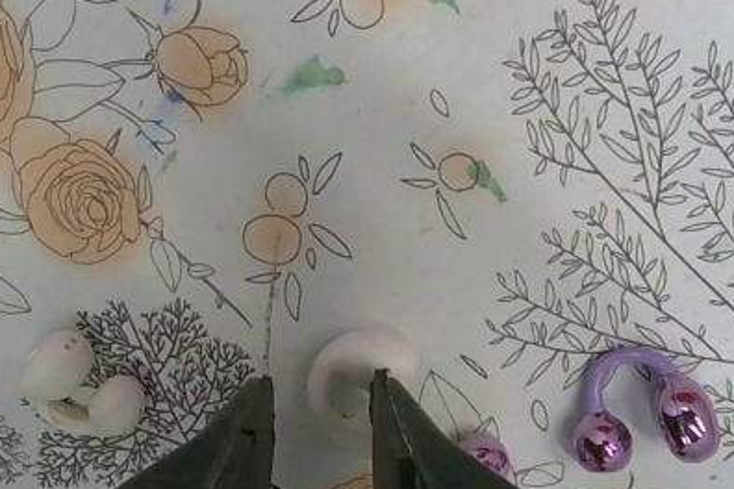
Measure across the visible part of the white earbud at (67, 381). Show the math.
Physical span ≈ 2.7 cm
Endpoints: (31, 353), (128, 430)
Span in the image = sqrt((128 - 31)^2 + (430 - 353)^2) = 124 px
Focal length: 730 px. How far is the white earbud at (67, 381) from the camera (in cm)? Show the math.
Distance = focal length * physical span / span in the image = 730 * 2.7 / 124 = 15.9 cm
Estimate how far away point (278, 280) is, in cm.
16.0
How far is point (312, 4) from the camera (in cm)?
14.7
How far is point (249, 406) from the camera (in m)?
0.123
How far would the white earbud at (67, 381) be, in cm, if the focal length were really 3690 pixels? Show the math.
Distance = focal length * physical span / span in the image = 3690 * 2.7 / 124 = 80.3 cm
